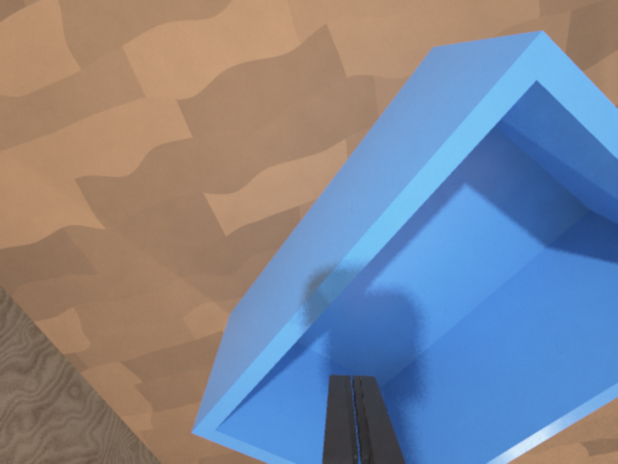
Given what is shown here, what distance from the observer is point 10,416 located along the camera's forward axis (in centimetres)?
22.9

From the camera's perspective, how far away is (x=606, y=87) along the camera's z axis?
0.16 m

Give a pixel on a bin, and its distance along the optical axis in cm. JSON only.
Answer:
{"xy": [456, 283], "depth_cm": 20.8}

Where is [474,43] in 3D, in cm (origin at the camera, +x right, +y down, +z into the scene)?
(5.6, -6.4, 11.3)

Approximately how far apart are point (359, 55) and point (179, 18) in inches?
3.27

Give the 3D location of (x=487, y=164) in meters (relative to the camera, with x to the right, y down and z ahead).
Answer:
(0.094, -0.035, 0.175)

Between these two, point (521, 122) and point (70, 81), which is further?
point (70, 81)

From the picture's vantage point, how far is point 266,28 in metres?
0.15

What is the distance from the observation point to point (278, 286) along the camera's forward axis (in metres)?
0.16

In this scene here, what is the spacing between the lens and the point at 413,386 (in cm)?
22.6

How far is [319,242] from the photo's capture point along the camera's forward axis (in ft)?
0.47

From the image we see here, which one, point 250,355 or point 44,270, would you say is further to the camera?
point 44,270

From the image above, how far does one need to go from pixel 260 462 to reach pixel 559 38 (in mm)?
368

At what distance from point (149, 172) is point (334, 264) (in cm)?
12.4

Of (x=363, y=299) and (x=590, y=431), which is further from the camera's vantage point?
(x=590, y=431)

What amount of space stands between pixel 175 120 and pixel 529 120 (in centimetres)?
15.6

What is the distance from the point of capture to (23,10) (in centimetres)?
14.8

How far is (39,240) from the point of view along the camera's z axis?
7.85 inches
